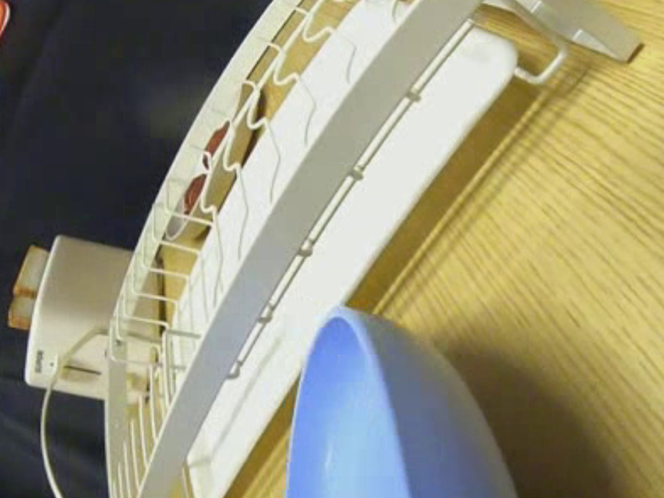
Say how far the surface at (588,17) is from the surface at (132,191). I need it in millimeters. No need to be exact.
753

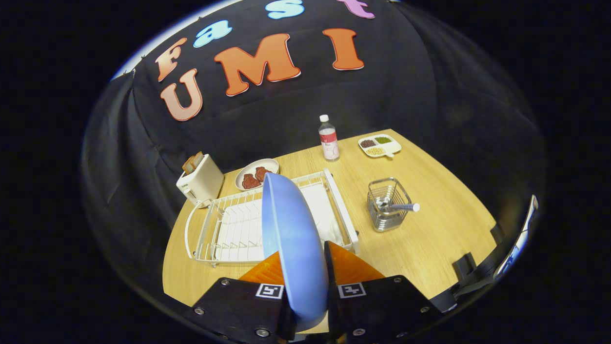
Say how far the surface at (356,103) is from the surface at (422,271). I need it in millimeters. No need to be exact.
746

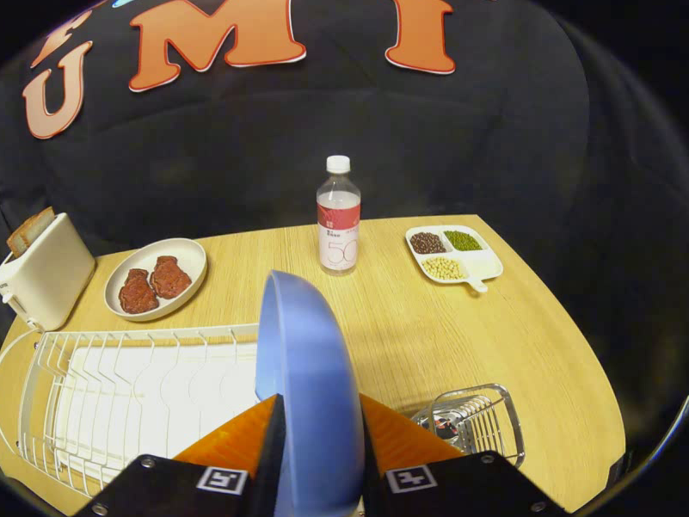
Say how far the surface at (308,215) is from the surface at (399,184). I need it in millimeters. No need to be exact.
206

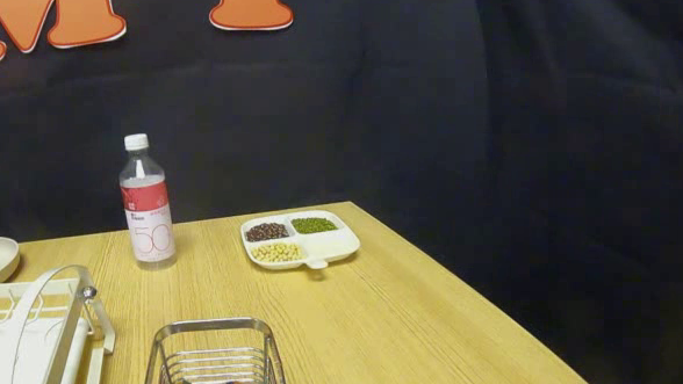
Say how far the surface at (304,372) is from the surface at (465,36). I need it in millimeters. No need to be exact.
736

